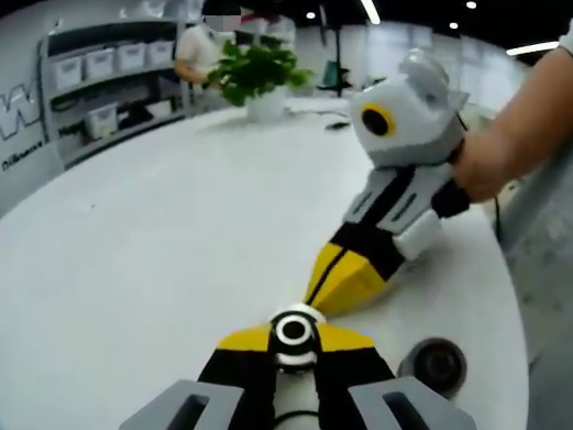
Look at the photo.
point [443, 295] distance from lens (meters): 0.149
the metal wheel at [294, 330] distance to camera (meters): 0.124
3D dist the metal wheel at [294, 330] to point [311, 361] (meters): 0.022
